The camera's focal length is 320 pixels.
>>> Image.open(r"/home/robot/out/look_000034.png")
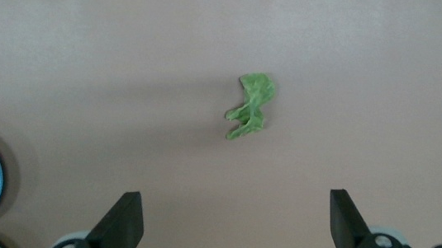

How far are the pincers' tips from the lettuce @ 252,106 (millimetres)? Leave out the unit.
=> 400
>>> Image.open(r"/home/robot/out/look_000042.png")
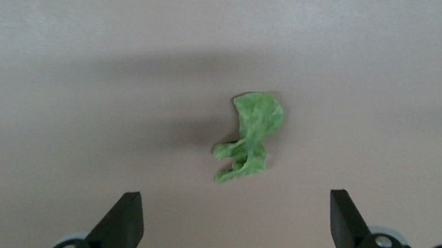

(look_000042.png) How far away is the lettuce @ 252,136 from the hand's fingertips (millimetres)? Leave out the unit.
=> 229
